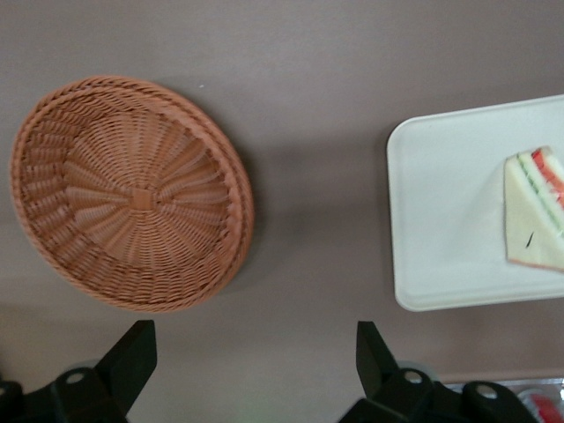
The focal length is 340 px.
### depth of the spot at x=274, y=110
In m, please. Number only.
0.406

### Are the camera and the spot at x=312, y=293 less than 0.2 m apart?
No

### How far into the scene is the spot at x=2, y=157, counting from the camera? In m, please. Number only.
0.446

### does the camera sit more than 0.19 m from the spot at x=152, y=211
Yes

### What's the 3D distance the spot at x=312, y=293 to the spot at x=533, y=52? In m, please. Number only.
0.388

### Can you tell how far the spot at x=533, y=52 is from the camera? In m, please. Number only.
0.369

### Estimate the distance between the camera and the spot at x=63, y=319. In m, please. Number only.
0.535

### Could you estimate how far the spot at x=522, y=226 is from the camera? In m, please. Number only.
0.411

